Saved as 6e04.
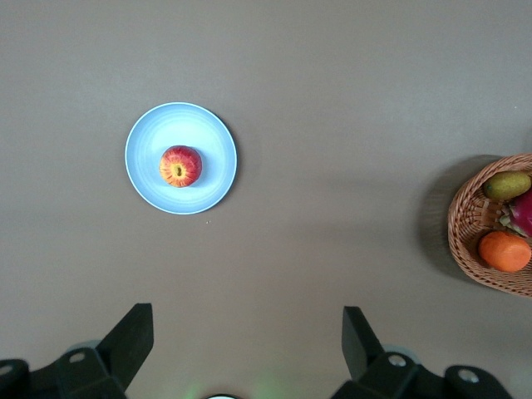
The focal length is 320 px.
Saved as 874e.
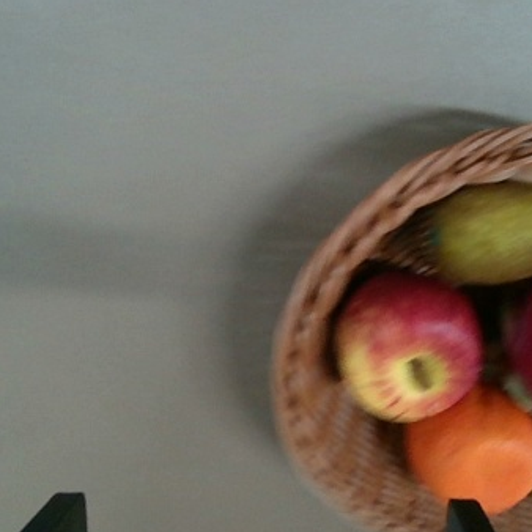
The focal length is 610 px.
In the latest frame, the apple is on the right.
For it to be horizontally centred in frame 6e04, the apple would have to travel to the right.
